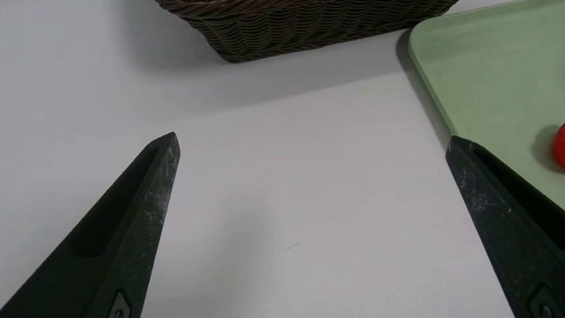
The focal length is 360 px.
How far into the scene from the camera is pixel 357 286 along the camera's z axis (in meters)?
0.246

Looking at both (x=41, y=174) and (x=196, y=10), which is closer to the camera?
(x=196, y=10)

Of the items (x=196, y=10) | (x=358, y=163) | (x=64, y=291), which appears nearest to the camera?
(x=64, y=291)

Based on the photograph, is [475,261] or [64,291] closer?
[64,291]

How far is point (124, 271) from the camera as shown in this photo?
77 mm

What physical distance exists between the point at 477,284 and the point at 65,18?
0.450 m

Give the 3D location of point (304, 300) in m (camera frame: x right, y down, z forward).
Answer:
(0.015, 0.096, 0.243)

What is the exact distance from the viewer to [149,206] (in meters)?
0.094

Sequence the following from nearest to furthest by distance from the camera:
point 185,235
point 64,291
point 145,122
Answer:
1. point 64,291
2. point 185,235
3. point 145,122

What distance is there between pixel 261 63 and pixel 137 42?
12.8 cm

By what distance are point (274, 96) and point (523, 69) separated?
22.8cm

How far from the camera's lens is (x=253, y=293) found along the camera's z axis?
247mm

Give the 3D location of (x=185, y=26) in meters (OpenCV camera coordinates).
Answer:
(-0.098, -0.134, 0.365)

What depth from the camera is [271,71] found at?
0.334 metres

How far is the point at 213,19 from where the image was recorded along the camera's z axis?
253mm

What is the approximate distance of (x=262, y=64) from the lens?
33.8 cm

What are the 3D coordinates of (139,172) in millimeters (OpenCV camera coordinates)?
(-39, 4, 100)

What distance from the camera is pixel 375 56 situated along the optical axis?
0.338m

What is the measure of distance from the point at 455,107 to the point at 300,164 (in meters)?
0.144

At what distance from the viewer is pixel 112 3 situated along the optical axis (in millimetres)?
385

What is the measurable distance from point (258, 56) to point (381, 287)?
22.3cm

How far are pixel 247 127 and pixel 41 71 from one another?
0.213 meters
